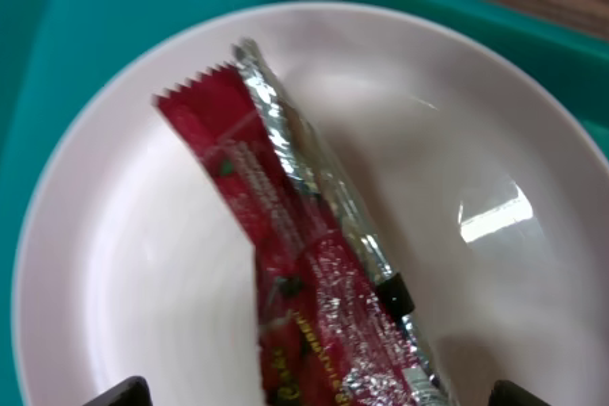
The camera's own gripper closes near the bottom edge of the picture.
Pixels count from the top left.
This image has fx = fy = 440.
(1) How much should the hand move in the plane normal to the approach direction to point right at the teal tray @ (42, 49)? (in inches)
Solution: 4.0 inches to the left, 2.7 inches up
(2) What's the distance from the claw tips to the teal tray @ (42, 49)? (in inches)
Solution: Approximately 6.3 inches
